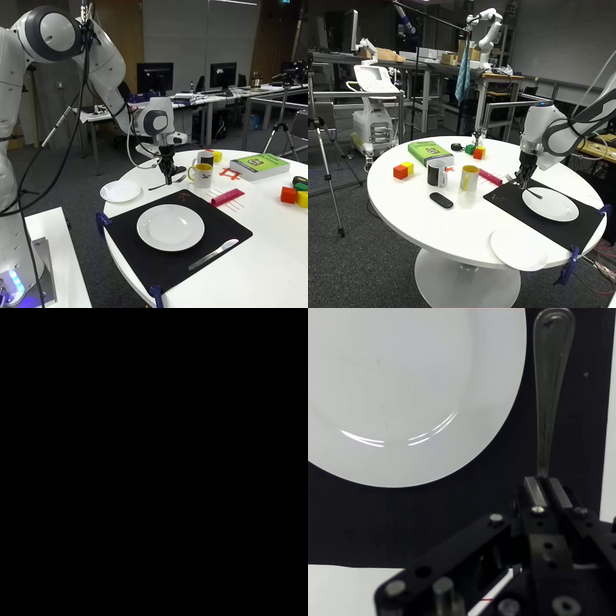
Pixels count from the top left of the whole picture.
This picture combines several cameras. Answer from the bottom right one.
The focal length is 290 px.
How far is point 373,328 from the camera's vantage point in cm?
24.4

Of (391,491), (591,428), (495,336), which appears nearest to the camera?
(495,336)

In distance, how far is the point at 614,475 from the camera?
0.260 metres

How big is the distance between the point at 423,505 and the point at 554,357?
0.210 m

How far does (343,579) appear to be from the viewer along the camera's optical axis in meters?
0.377

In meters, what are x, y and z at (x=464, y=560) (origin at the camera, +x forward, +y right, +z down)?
(0.096, 0.001, 0.032)

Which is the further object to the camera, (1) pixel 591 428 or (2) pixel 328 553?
(2) pixel 328 553

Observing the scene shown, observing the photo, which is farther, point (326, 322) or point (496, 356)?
point (326, 322)

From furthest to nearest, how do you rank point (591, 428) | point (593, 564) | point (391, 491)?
point (391, 491) > point (591, 428) > point (593, 564)

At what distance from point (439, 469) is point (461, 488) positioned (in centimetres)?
3.7

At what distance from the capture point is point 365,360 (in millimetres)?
256

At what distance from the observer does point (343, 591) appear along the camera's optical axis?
1.267 feet

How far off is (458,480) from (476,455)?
0.044m

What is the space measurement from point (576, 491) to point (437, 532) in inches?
5.92

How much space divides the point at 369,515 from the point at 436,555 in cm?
24.7

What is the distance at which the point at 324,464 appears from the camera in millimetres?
284

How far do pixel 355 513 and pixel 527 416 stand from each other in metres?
0.211

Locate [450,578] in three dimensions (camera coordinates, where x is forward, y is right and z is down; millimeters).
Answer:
(92, -4, 36)

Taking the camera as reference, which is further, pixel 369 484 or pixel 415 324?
pixel 369 484

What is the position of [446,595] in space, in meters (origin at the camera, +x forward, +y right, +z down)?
(0.085, -0.004, 0.038)

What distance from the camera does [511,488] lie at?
28.3 centimetres

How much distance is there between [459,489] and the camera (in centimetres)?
29.4

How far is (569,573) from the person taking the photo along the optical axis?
7.9 cm
